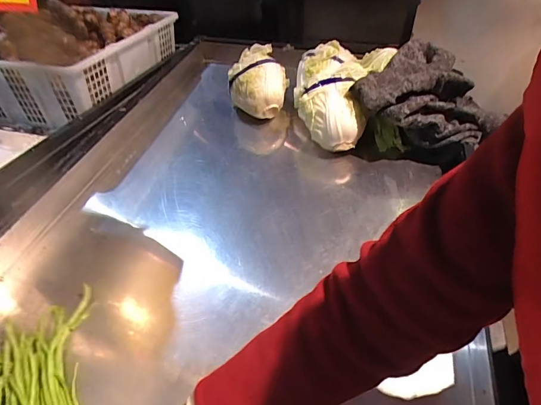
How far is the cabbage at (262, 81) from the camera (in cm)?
95.0
